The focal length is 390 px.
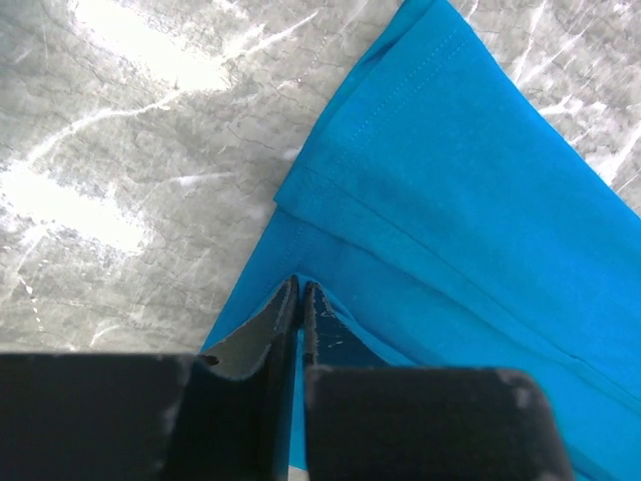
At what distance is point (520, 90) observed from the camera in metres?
0.185

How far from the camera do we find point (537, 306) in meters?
0.213

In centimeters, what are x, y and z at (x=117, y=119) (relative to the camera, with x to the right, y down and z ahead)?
(-7.5, -4.6, 14.5)

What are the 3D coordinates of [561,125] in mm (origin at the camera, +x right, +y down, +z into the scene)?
(123, -59, 196)

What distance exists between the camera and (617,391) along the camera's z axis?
26.1 cm

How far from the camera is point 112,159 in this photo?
0.149 meters

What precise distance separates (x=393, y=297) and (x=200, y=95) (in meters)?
0.126

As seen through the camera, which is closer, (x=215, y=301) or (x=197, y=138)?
(x=197, y=138)

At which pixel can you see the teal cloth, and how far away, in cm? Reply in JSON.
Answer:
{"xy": [472, 199], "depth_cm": 18.8}

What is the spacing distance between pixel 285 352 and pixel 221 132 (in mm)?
102

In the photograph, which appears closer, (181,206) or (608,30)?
(181,206)

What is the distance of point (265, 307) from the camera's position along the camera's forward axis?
112mm

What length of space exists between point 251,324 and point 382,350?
12.2 cm

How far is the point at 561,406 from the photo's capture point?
255mm

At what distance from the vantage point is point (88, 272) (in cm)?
15.8

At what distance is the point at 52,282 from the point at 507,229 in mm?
208

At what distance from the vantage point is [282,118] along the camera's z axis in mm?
160

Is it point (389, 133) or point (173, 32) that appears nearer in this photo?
point (173, 32)
